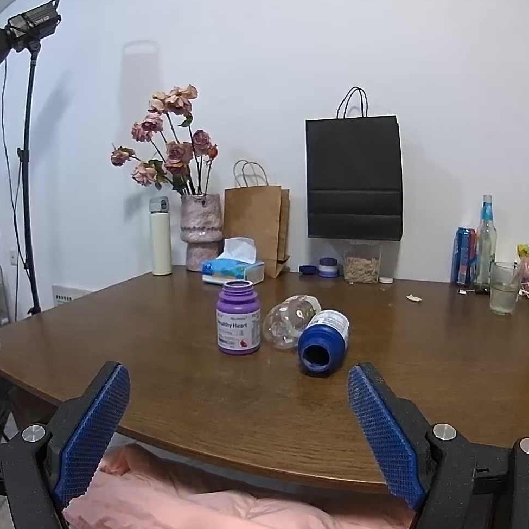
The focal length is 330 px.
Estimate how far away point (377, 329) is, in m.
0.549
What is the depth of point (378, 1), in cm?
73.1
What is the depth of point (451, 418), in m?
0.281
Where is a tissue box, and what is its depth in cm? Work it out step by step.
Location: (218, 271)
Edge pixels: (202, 271), (263, 271)
Apparent size = 263 − 202 = 61 px
Actual size ≈ 16.3 cm
Depth = focal length × actual size / apparent size = 330 × 16.3 / 61 = 88.2 cm
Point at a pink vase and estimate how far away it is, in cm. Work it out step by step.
Location: (200, 209)
Edge pixels: (180, 233), (222, 232)
Apparent size = √((222 − 180)² + (233 − 232)²) = 42 px
Actual size ≈ 12.8 cm
Depth = focal length × actual size / apparent size = 330 × 12.8 / 42 = 100.6 cm
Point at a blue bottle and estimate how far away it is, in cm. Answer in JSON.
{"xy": [324, 342], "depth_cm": 38.9}
